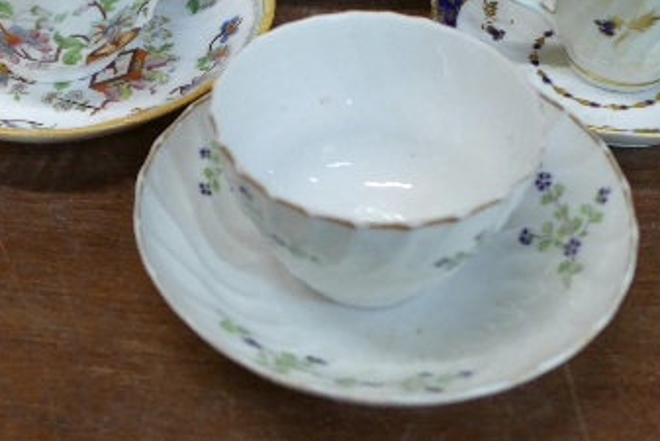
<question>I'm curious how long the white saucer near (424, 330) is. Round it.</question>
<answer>14 cm</answer>
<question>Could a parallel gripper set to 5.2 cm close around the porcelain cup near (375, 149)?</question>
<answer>No</answer>
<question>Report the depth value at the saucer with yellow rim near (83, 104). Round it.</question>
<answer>46 cm</answer>
